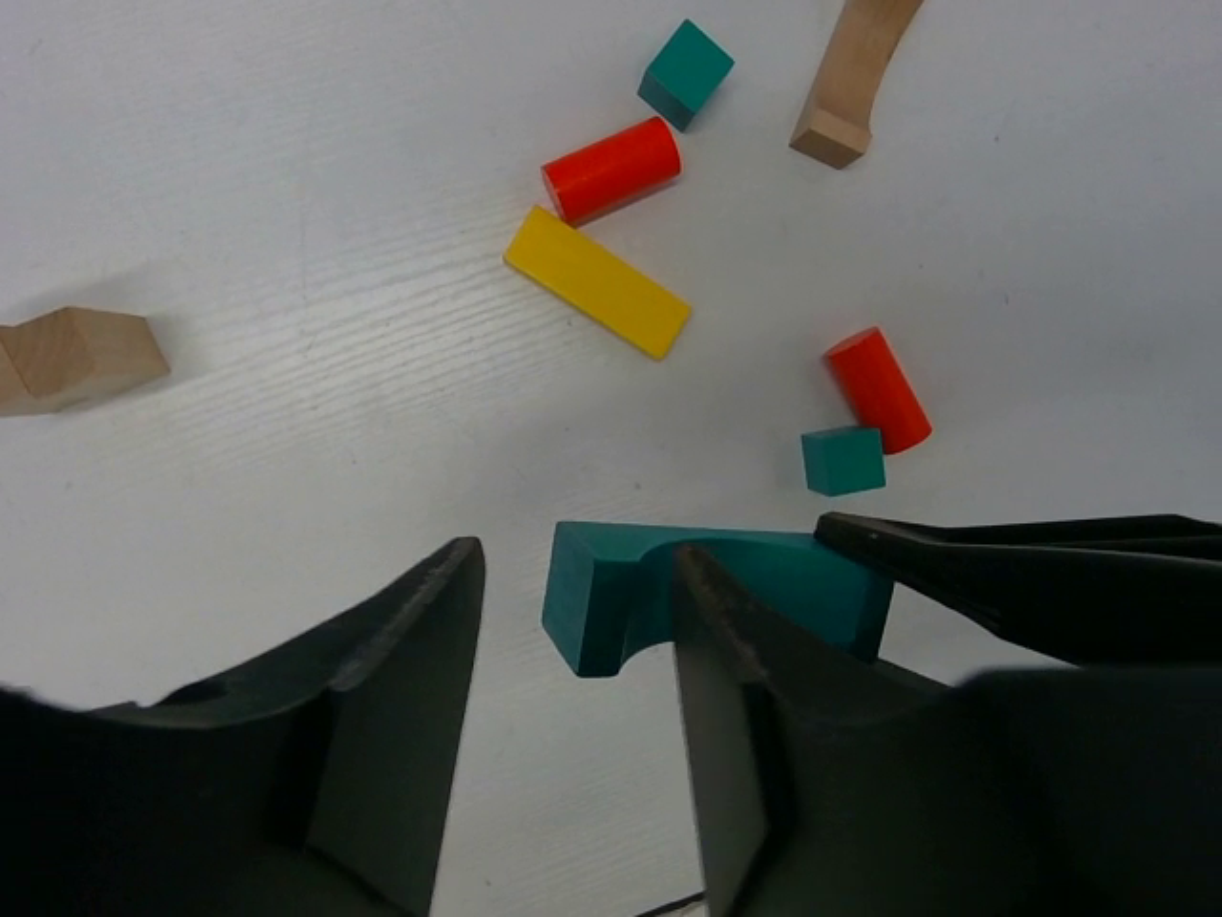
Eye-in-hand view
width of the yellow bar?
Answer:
about 2.6 centimetres
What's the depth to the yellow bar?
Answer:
about 29.3 centimetres
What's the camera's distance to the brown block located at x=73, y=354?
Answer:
about 24.5 centimetres
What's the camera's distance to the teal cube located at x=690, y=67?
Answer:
about 27.8 centimetres
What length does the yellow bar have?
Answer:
about 7.4 centimetres
